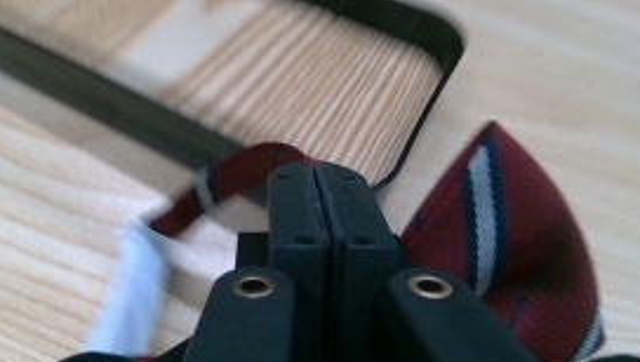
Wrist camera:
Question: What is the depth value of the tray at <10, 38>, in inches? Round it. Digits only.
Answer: 7

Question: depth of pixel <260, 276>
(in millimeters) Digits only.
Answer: 74

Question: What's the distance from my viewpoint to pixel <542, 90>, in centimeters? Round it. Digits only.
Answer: 23

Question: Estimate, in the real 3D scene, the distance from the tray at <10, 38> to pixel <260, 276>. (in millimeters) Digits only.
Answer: 159

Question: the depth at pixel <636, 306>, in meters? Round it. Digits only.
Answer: 0.18

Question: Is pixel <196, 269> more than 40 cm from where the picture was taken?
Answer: No.

